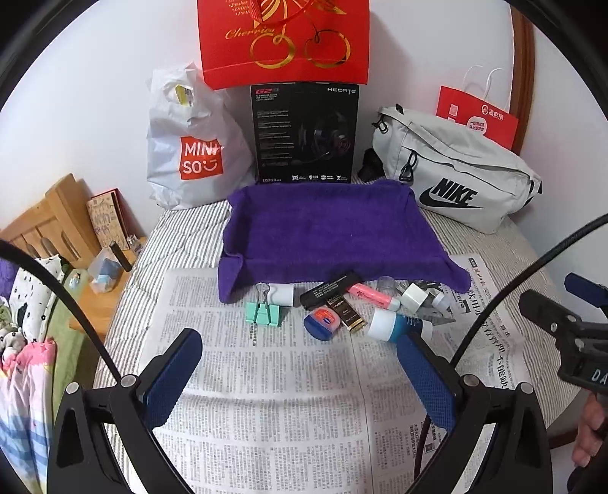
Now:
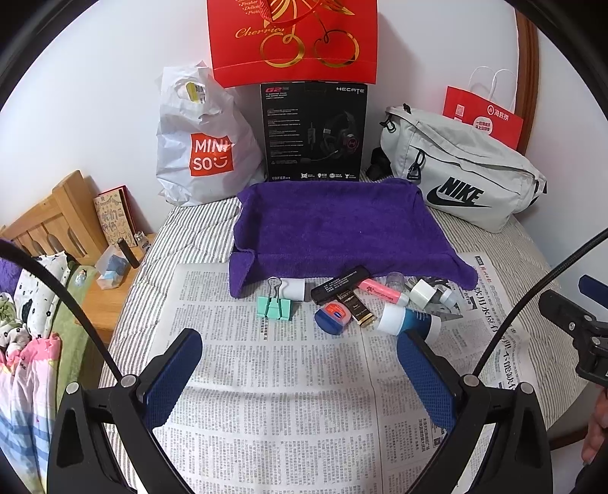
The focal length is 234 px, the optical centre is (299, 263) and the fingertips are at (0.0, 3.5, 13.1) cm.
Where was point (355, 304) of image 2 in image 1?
[345, 309]
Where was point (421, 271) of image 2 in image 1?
[412, 274]
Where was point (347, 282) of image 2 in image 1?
[337, 287]
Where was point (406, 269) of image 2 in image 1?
[397, 272]
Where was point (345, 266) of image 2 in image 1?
[335, 270]
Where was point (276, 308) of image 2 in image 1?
[264, 313]
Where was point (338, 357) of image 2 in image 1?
[328, 362]
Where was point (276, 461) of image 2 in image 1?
[266, 467]
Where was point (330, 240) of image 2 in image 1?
[320, 244]
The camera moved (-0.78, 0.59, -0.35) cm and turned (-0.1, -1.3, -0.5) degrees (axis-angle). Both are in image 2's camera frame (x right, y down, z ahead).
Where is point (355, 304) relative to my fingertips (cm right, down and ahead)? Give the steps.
Same point in image 1: (345, 309)
Lens distortion: small
With the camera's turn undone = (345, 309) rotated by (0.1, 1.3, 0.5) degrees = (350, 309)
Disparity in x = 350 - 355 = -5 px, too small to triangulate
Estimated depth ≈ 28.2 cm
Right of the camera ≈ 6.9 cm
Down from the camera ≈ 5.1 cm
From the fingertips = (right, down, depth) - fingertips = (6.9, 5.1, 28.2) - (0.0, 3.5, 13.1) = (6.9, 1.6, 15.1) cm
Between the fingers? no
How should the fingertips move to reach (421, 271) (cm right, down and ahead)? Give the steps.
Same point in image 1: (412, 274)
Lens distortion: too large to triangulate
Estimated depth ≈ 31.1 cm
Right of the camera ≈ 17.8 cm
Down from the camera ≈ 1.1 cm
From the fingertips = (right, down, depth) - fingertips = (17.8, 1.1, 31.1) - (0.0, 3.5, 13.1) = (17.8, -2.4, 18.0) cm
Between the fingers? no
